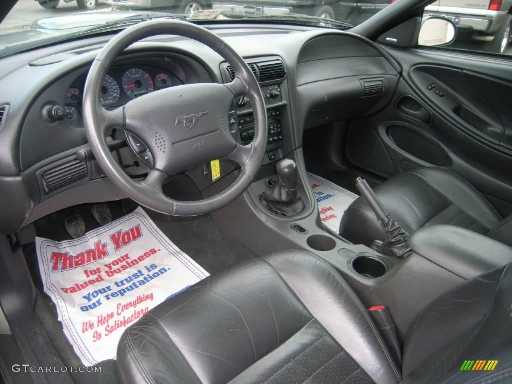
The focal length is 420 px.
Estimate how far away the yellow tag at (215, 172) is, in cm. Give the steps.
Edges: (213, 160), (215, 181)
Actual span ≈ 8.6 cm
Apparent span = √((215 - 213)² + (181 - 160)²) = 21 px
Distance from the camera = focal length · actual span / apparent span = 420 · 8.6 / 21 = 172.0 cm
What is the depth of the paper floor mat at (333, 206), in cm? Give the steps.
Edges: (308, 173), (357, 198)
Actual span ≈ 31.9 cm
Apparent span = √((357 - 308)² + (198 - 173)²) = 55 px
Distance from the camera = focal length · actual span / apparent span = 420 · 31.9 / 55 = 243.6 cm
